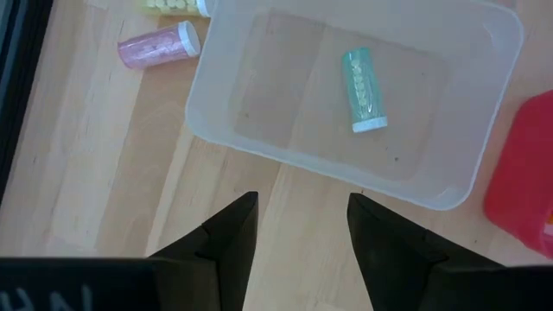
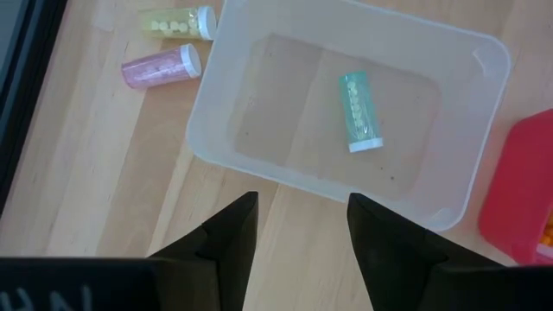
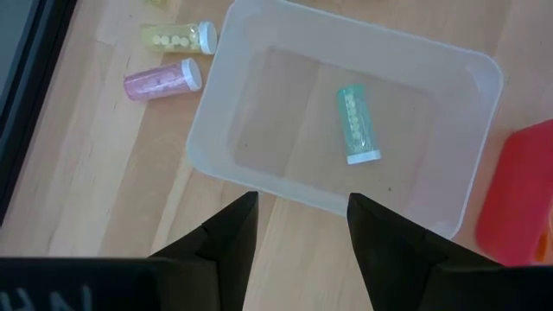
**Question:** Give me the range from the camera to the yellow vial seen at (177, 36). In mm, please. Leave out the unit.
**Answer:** 246

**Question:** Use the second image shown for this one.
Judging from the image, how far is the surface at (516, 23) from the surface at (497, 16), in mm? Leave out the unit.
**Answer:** 17

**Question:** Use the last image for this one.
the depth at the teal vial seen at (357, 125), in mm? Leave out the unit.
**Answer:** 225

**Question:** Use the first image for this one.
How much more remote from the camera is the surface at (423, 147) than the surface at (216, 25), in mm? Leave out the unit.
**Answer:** 48

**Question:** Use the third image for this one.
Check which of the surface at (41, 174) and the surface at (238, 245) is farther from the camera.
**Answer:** surface at (41, 174)

